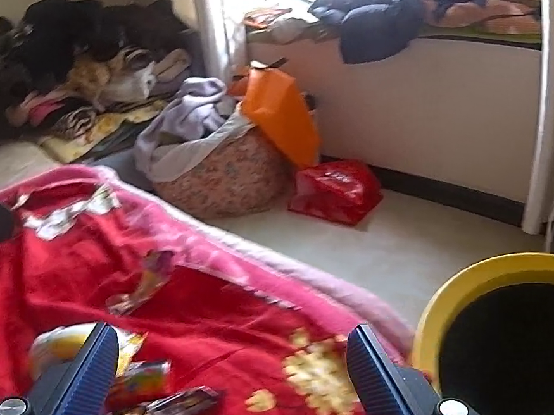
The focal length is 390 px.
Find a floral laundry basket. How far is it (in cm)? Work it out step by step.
Pixel: (244, 174)
Edges: (208, 153), (243, 214)
Apparent size = √((243 − 208)² + (214 − 153)²) = 70 px
Actual size ≈ 28.6 cm
Distance = focal length × actual size ÷ apparent size = 390 × 28.6 ÷ 70 = 159.3 cm
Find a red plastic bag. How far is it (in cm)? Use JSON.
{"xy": [342, 192], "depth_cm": 141.0}
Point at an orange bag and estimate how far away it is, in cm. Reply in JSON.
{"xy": [275, 106], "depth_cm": 144.6}
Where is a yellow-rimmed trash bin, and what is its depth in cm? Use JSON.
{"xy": [528, 337], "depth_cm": 27.4}
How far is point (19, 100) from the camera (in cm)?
149.8
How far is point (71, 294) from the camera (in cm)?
37.0
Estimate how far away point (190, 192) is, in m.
1.537
